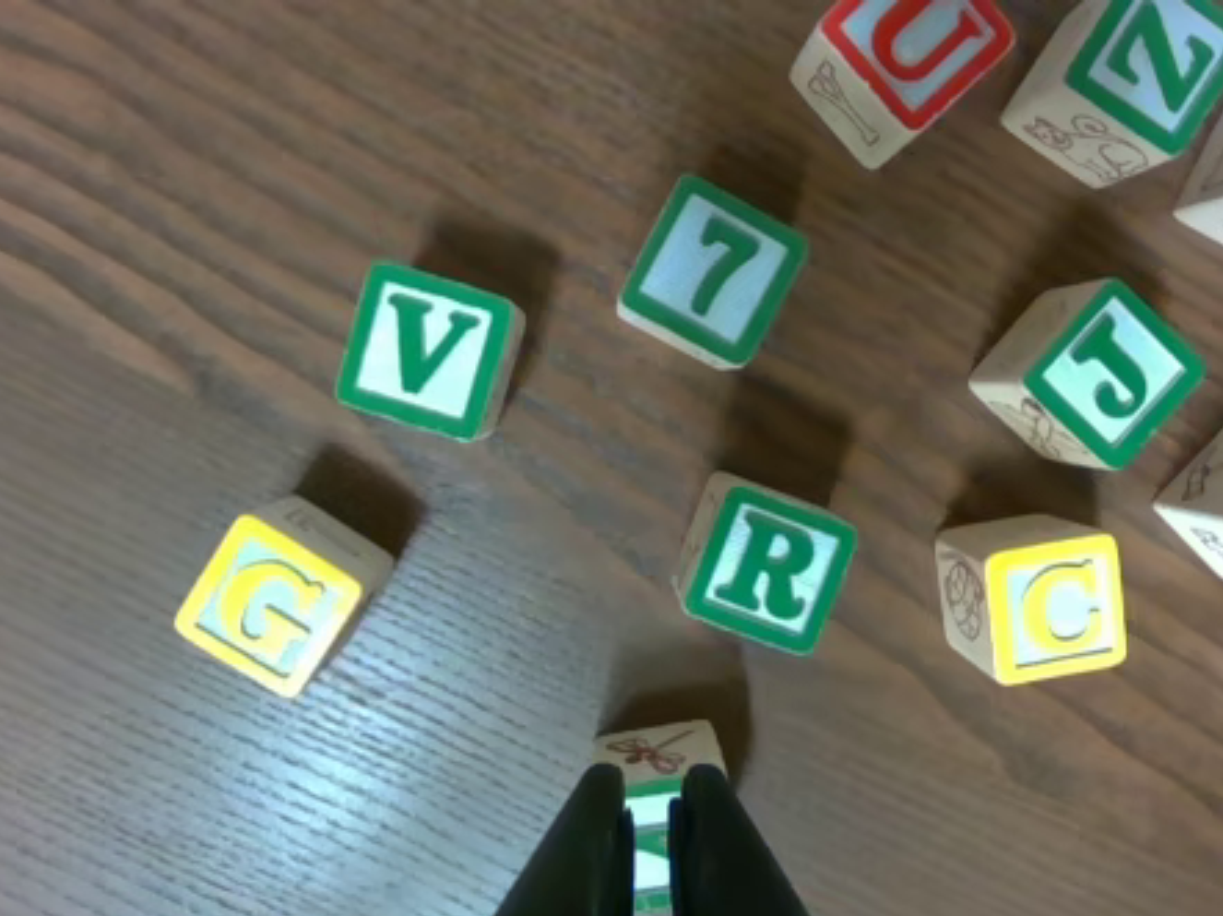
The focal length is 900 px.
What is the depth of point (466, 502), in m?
0.215
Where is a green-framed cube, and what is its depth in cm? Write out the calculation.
Position in the image: (720, 264)
Edges: (677, 347), (747, 206)
Span in the image = √((747 - 677)² + (347 - 206)²) = 157 px
True span ≈ 3.1 cm
Depth = focal length × true span / span in the image = 900 × 3.1 / 157 = 17.8 cm
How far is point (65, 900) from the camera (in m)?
0.223
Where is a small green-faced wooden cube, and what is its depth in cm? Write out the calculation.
Position in the image: (1088, 374)
Edges: (1029, 440), (1148, 309)
Span in the image = √((1148 - 1029)² + (440 - 309)²) = 177 px
True span ≈ 3.7 cm
Depth = focal length × true span / span in the image = 900 × 3.7 / 177 = 18.8 cm
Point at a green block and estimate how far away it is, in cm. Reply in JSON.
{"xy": [1169, 45], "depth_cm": 18.0}
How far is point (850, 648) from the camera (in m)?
0.223
